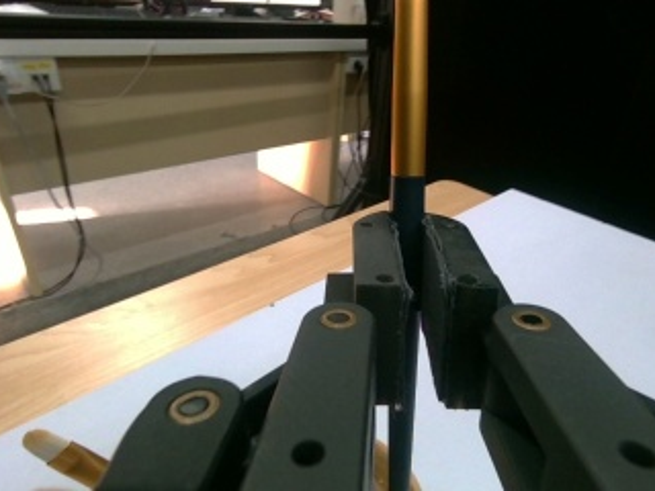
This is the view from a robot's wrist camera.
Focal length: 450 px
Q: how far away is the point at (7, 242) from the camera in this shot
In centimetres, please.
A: 138.7 centimetres.
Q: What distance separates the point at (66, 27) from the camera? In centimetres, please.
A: 103.3 centimetres.
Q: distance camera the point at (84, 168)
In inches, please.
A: 51.7 inches.
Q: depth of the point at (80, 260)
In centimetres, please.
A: 158.8 centimetres.
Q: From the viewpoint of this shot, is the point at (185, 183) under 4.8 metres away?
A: Yes.
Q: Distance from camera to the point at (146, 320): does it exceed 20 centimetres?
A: Yes.
